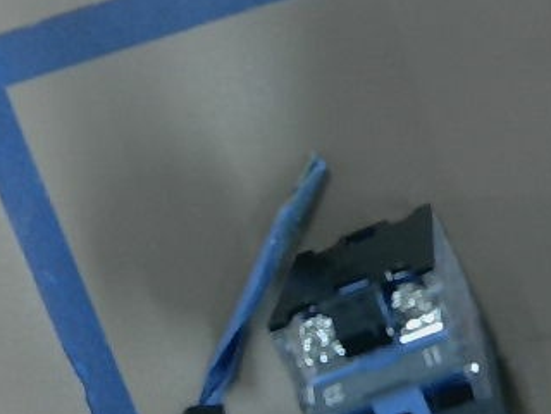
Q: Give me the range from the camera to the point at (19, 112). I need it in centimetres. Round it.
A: About 17 centimetres from the camera.
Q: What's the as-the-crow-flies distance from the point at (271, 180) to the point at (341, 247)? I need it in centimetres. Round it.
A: About 2 centimetres, straight-line.
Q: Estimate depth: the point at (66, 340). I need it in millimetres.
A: The depth is 183 millimetres.
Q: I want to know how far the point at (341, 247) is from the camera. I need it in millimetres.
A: 157 millimetres or so.
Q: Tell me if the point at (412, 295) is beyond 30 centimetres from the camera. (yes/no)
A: No.
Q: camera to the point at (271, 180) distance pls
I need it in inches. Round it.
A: The depth is 7 inches.
